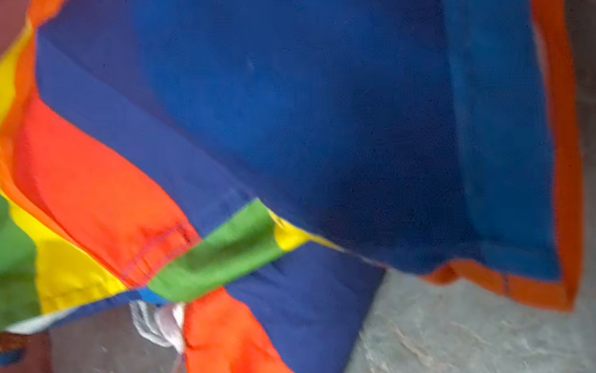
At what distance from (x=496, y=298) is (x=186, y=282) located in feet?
0.395

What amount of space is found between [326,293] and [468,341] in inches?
2.17

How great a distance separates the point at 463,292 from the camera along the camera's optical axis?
137 millimetres

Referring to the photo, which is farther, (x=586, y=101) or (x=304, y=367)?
(x=304, y=367)

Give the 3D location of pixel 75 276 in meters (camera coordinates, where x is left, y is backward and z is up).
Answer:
(0.109, -0.243, -0.043)

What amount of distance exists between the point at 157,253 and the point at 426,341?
0.367 feet

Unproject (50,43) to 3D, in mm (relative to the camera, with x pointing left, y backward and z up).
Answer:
(92, -188, 51)

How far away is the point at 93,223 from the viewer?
0.204m

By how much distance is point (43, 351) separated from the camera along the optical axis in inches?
27.19

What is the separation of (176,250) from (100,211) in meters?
0.042

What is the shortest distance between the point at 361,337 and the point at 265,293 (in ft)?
0.145

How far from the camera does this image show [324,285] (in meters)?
0.163

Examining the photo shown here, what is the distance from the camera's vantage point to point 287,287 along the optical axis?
0.549ft

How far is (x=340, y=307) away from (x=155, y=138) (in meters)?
0.089

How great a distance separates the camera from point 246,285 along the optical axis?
177 mm

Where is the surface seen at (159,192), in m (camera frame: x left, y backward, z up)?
(0.051, -0.177, -0.002)

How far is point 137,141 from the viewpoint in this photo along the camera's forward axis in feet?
0.562

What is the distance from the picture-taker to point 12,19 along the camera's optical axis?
630mm

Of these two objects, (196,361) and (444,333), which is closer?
(444,333)

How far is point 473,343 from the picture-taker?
0.133 m

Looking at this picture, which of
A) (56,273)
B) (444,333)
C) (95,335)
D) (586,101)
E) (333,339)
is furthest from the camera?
(95,335)

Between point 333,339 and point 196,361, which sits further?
point 196,361

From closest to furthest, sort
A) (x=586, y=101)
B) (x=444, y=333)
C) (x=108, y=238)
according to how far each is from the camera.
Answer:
(x=586, y=101) → (x=444, y=333) → (x=108, y=238)
